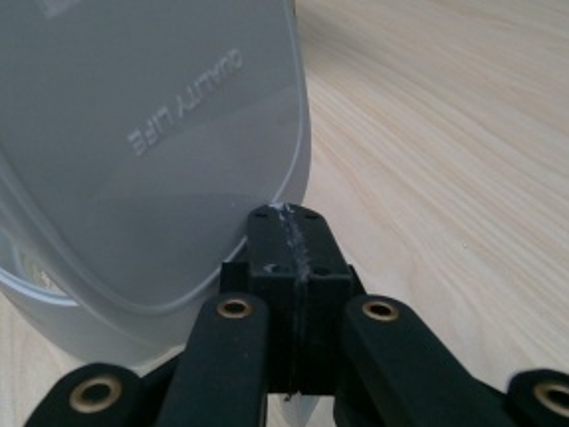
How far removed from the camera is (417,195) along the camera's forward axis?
0.848 ft

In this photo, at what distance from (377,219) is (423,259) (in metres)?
0.03

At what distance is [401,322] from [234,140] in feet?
0.19

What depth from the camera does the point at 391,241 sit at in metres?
0.24

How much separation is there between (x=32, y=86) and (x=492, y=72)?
0.36 metres

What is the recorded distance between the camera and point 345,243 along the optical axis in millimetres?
235

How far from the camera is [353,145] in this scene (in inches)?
11.34

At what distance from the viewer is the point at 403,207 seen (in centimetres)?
25.2

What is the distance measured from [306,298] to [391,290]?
0.480ft

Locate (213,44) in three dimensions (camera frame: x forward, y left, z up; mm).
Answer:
(89, 15, 36)

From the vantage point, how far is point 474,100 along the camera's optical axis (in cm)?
31.9

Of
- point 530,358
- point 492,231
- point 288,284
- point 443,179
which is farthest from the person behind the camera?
point 443,179

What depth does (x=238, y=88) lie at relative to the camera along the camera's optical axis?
0.10 meters

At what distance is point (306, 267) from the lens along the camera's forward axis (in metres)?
0.08

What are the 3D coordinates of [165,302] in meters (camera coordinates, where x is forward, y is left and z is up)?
(0.090, 0.025, -0.019)

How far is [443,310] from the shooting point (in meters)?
0.21

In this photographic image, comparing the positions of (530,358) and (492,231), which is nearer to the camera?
(530,358)

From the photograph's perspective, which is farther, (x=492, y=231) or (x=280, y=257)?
(x=492, y=231)

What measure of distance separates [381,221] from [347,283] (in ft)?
0.56

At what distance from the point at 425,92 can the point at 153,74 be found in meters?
0.29

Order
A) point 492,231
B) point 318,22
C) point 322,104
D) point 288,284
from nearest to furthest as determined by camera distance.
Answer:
1. point 288,284
2. point 492,231
3. point 322,104
4. point 318,22

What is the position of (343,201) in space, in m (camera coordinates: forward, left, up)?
(0.256, -0.034, 0.007)

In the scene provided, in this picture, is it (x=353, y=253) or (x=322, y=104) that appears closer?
(x=353, y=253)
